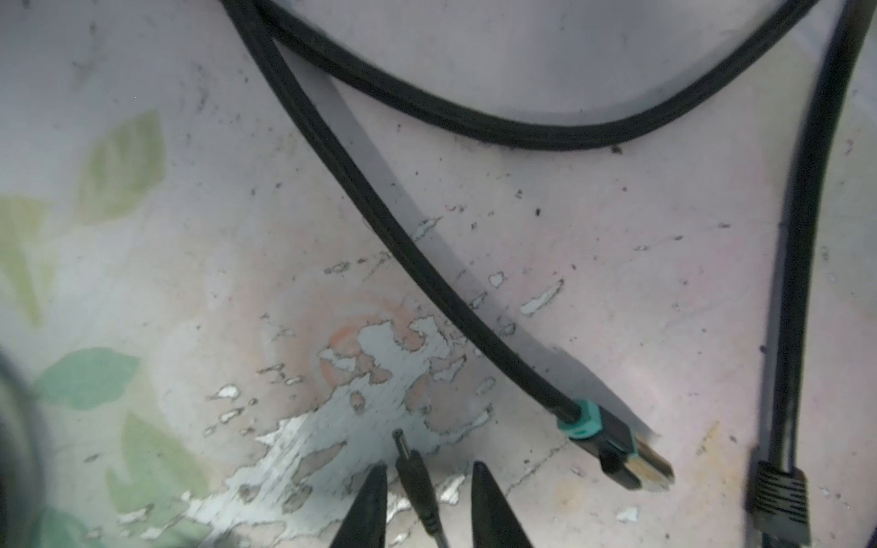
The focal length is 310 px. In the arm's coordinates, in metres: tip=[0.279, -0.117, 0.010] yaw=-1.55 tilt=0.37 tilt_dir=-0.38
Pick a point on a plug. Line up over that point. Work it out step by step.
Plug: at (412, 466)
Going straight down, the gripper lands at: (424, 472)
Error right in the picture ≈ -0.004 m
Error up in the picture ≈ 0.002 m
Picture right, in the arm's axes = (cos(yaw), sin(yaw)) = (cos(-1.55), sin(-1.55)) = (0.021, -1.000)
Picture up, in the arm's axes = (-sin(yaw), cos(yaw)) = (1.000, 0.021)
Move = error right × picture right + error up × picture up = -0.004 × (0.021, -1.000) + 0.002 × (1.000, 0.021) = (0.002, 0.004) m
Goal = tip + move = (0.279, -0.117) + (0.002, 0.004) = (0.281, -0.113) m
Distance to move = √(0.002² + 0.004²) = 0.004 m
Lined up before the move (within 0.02 m)? 0.004 < 0.02, so yes
